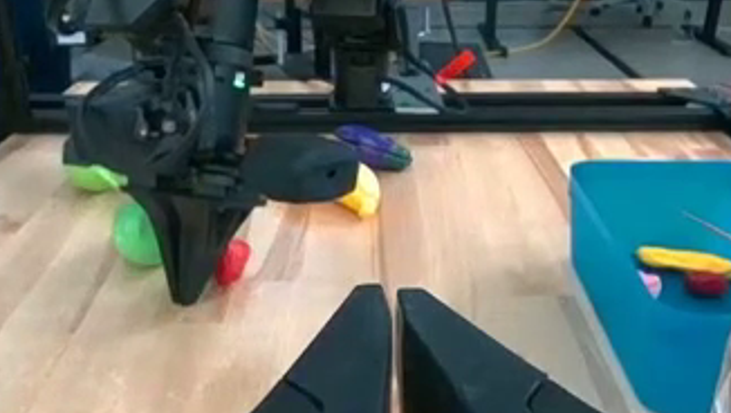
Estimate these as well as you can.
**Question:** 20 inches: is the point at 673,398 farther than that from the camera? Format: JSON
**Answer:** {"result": false}

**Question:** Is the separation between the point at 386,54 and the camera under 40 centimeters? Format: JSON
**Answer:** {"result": false}

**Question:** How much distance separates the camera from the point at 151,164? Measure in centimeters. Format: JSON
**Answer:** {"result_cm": 39.6}

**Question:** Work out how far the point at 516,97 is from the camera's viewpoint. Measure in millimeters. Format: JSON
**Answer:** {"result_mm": 790}

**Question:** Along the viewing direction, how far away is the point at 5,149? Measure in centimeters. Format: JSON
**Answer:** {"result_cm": 68.9}

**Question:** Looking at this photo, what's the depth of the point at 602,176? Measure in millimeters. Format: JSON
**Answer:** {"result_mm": 486}

